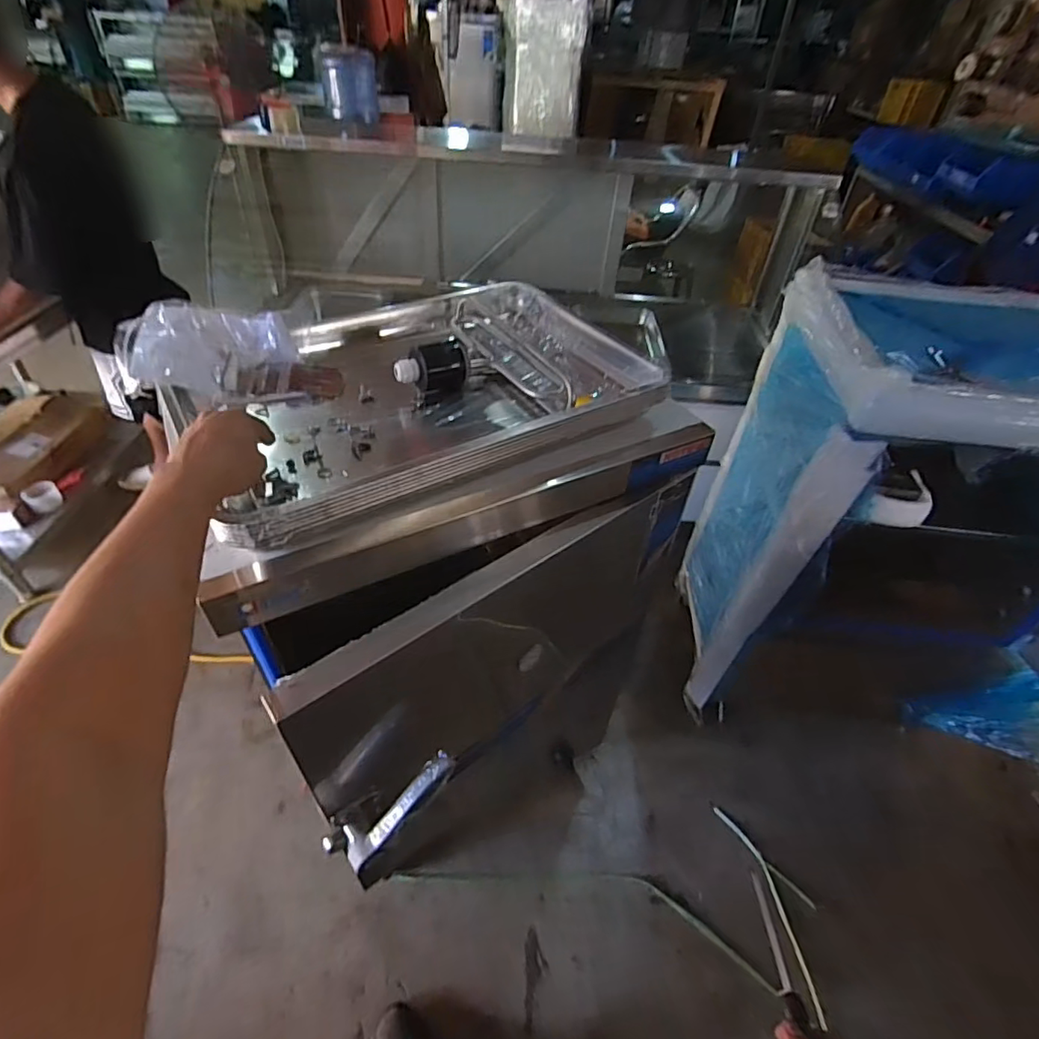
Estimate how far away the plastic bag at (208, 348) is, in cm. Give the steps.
Edges: (115, 341), (300, 363)
True span: about 24.6 cm
Span in pixels = sqrt((300 - 115)^2 + (363 - 341)^2) = 186 px
Focal length: about 560 px
Depth = focal length * true span / span in pixels = 560 * 24.6 / 186 = 74.1 cm
